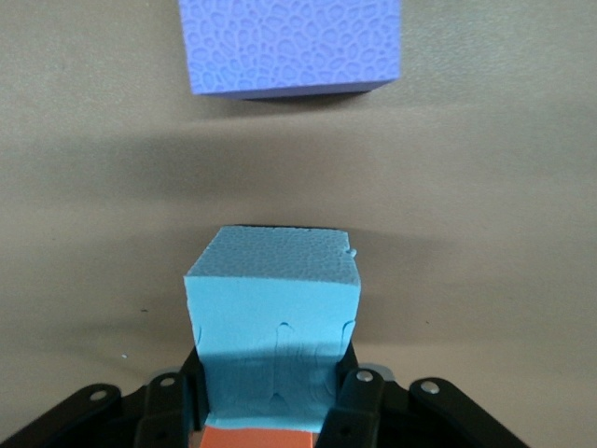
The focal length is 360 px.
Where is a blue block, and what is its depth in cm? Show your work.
Pixel: (252, 49)
Edge pixels: (186, 49), (398, 49)
Size in the image = 398 − 186 = 212 px
Actual size ≈ 5.6 cm
Depth = focal length × actual size / size in the image = 360 × 5.6 / 212 = 9.5 cm
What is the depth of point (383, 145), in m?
0.16
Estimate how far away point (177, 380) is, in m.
0.12
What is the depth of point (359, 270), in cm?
17.8
